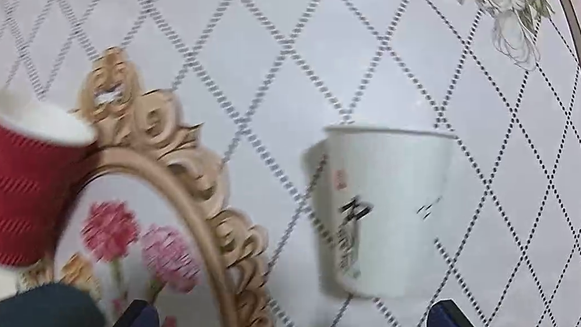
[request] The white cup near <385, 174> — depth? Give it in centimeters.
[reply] ~15.6 cm
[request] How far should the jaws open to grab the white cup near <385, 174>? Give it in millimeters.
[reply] ~55 mm
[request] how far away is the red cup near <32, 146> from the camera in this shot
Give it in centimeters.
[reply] ~14.9 cm
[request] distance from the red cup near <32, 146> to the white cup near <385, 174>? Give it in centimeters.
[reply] ~19.1 cm
